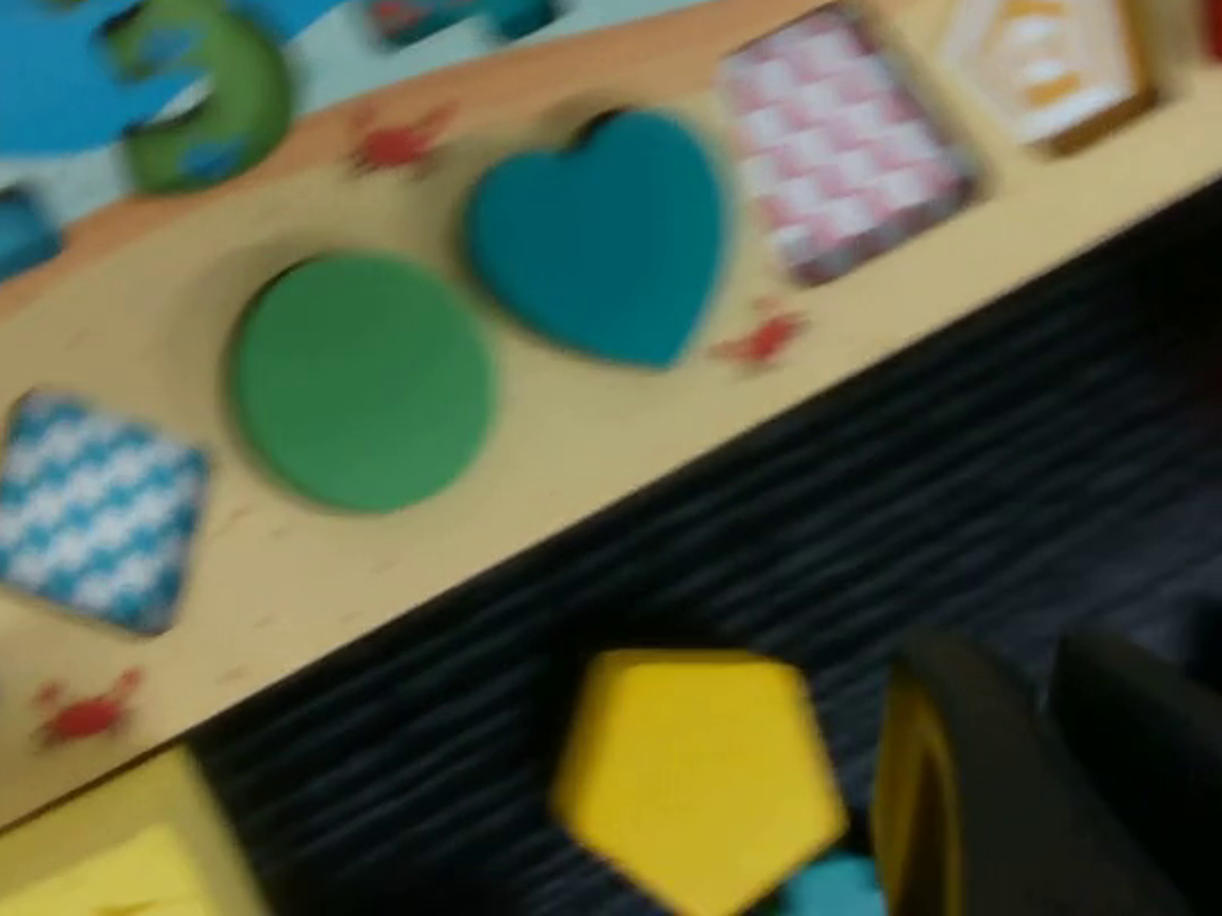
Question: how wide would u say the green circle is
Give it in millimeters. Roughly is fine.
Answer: 32

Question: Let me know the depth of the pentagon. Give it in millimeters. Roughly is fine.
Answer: 176

